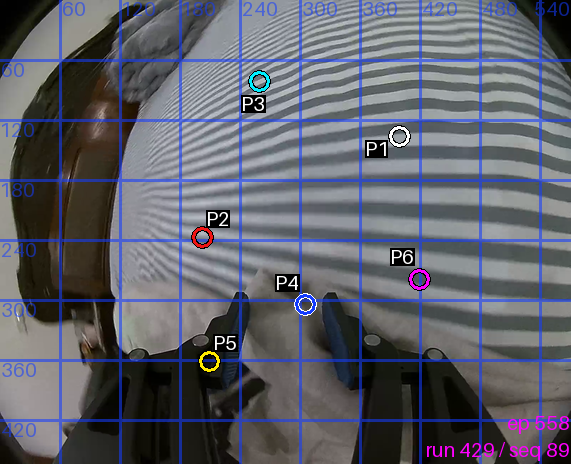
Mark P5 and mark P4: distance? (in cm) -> ~7.5 cm
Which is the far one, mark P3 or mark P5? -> mark P3
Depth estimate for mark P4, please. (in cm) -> ~13.1 cm
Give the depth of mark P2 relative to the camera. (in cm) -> ~23.2 cm
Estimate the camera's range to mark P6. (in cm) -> ~9.9 cm
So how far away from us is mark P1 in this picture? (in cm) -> ~10.9 cm
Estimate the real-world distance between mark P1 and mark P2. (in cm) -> ~21.0 cm
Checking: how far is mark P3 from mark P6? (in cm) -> ~25.8 cm
